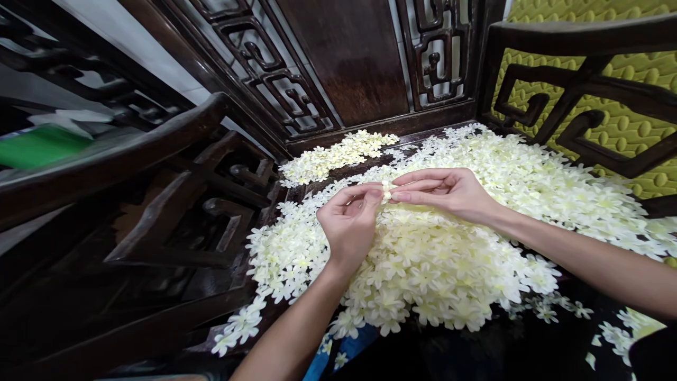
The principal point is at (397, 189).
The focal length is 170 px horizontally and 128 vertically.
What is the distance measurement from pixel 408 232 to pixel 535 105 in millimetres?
373

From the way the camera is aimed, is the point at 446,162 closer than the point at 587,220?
No

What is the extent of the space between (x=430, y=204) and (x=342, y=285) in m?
0.158

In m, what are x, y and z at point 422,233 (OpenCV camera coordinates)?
(0.033, 0.077, 0.223)

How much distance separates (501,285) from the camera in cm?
18.9

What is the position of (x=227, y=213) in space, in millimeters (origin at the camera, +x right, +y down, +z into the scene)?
(-275, 53, 278)

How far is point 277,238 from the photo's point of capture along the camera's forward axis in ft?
0.967

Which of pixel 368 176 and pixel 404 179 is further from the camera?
pixel 368 176

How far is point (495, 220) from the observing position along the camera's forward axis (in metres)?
0.190

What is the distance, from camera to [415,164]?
0.365 meters

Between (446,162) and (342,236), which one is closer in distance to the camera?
(342,236)

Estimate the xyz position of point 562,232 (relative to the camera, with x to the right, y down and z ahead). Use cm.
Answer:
(18.0, 6.3, 18.6)

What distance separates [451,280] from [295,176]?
42.5 centimetres

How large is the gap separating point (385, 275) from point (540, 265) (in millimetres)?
193

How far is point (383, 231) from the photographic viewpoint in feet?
0.754

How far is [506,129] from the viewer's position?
0.406 metres

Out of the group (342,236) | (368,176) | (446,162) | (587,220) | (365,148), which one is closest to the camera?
(342,236)

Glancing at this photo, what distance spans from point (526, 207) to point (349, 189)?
257 millimetres

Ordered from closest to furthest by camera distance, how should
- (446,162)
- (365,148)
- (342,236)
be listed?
(342,236)
(446,162)
(365,148)

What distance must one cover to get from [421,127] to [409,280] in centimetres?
47.5

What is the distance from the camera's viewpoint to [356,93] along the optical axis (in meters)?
0.380

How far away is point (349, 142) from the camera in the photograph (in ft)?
1.454

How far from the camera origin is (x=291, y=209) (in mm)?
361
